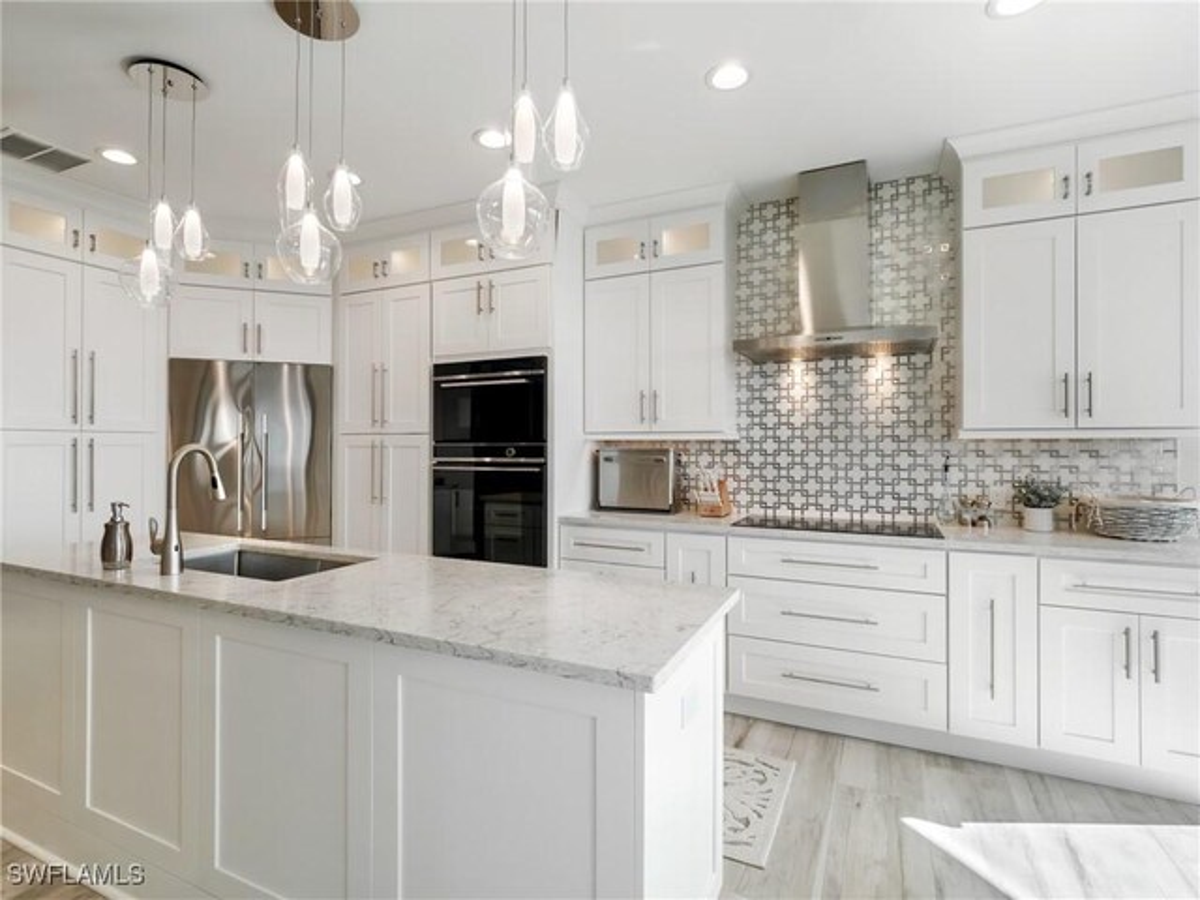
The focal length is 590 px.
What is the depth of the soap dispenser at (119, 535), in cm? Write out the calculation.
Opposite edges: (117, 501), (116, 570)
True size ≈ 20.7 cm
Size in pixels = √((117 − 116)² + (570 − 501)²) = 69 px
Distance = focal length × true size / size in pixels = 590 × 20.7 / 69 = 177.0 cm
